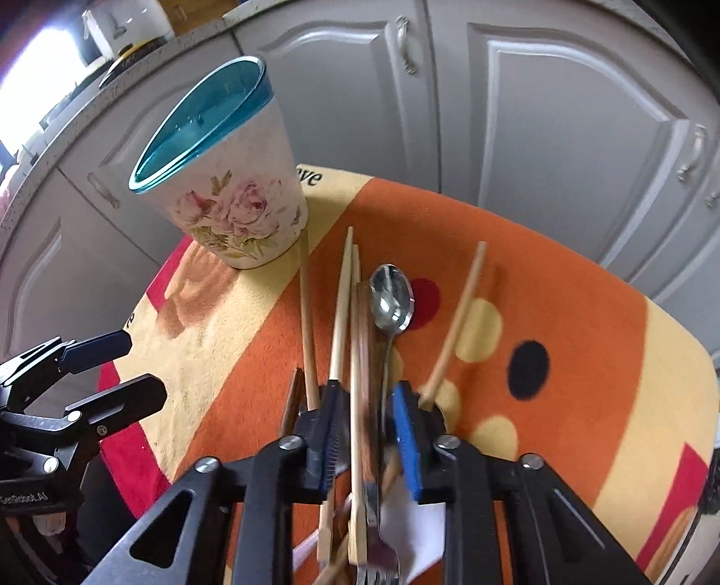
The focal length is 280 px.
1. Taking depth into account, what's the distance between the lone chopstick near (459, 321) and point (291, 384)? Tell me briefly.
Somewhere around 108mm.
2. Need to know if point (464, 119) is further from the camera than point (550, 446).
Yep.
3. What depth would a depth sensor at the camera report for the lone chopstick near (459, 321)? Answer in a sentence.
The lone chopstick near (459, 321) sits about 157mm away.
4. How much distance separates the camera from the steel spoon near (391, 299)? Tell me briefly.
About 161mm.
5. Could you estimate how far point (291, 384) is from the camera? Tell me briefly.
About 164mm from the camera.
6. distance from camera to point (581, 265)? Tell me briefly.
Roughly 155mm from the viewpoint.
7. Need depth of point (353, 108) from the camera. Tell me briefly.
434mm or so.
